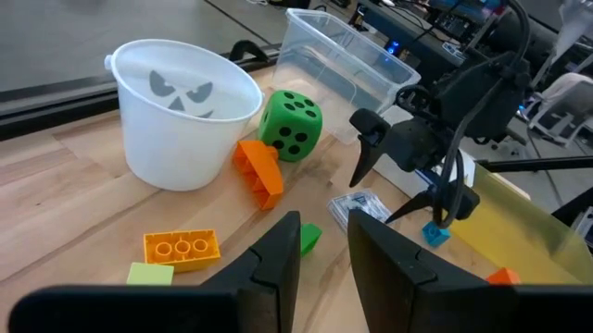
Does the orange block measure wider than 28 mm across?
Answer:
Yes
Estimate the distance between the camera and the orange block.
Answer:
Approx. 374 mm
